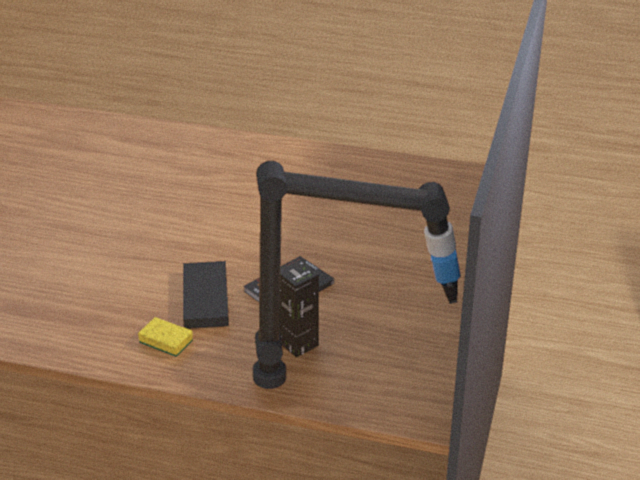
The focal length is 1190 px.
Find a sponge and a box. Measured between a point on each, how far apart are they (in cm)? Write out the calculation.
Sponge: at (165, 337), depth ≈ 263.1 cm
Box: at (205, 295), depth ≈ 275.2 cm
Gap in the image plane ≈ 11.7 cm
Depth gap = 275.2 - 263.1 = 12.1 cm
Total distance = sqrt(gap in the image plane^2 + depth gap^2) = sqrt(11.7^2 + 12.1^2) = 16.8 cm
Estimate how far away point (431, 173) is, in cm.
324.0
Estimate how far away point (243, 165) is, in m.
3.273
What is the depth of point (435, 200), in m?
2.279
